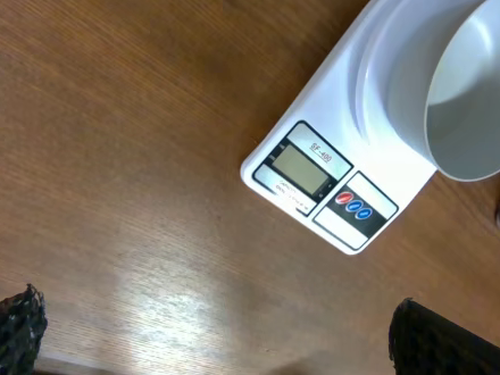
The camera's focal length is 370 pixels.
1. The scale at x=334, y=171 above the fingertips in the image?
yes
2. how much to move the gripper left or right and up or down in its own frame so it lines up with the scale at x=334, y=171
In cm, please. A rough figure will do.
9 cm right / 4 cm down
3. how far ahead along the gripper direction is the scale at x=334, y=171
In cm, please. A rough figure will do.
20 cm
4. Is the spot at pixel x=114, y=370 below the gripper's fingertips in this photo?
yes
